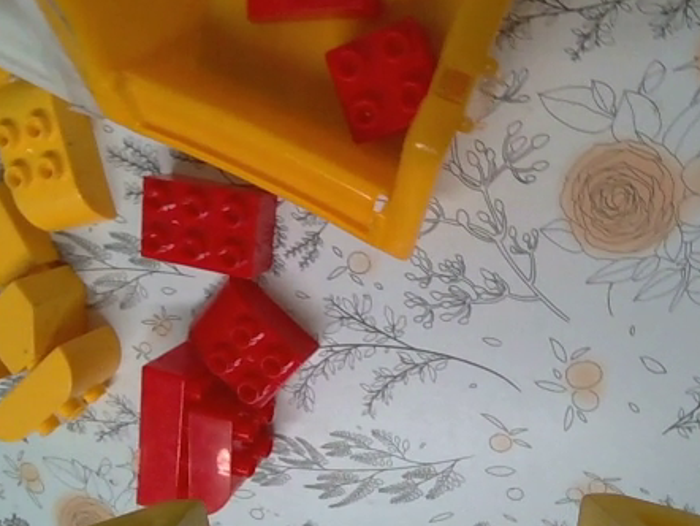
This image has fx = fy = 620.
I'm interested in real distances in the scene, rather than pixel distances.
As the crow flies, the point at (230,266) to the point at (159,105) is 6.2 cm.
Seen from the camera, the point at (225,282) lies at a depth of 24.9 cm.
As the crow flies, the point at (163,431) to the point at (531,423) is 14.4 cm.
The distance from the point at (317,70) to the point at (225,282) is 8.9 cm.
